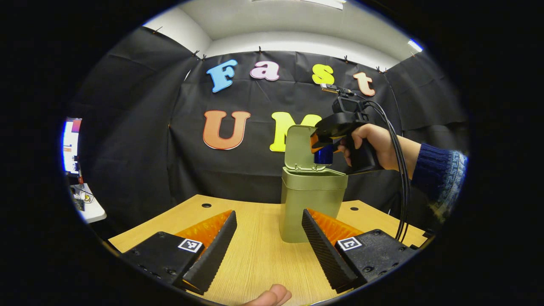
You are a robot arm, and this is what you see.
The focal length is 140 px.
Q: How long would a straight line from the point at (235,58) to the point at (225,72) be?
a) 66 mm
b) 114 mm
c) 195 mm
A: c
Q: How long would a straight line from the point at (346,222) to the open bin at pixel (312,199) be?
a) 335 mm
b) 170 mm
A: a
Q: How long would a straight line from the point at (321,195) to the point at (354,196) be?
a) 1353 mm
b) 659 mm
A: b
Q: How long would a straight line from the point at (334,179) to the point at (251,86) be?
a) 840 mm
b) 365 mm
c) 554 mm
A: a
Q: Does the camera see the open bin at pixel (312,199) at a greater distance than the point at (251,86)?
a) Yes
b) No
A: b
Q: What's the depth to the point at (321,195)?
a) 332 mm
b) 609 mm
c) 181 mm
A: a
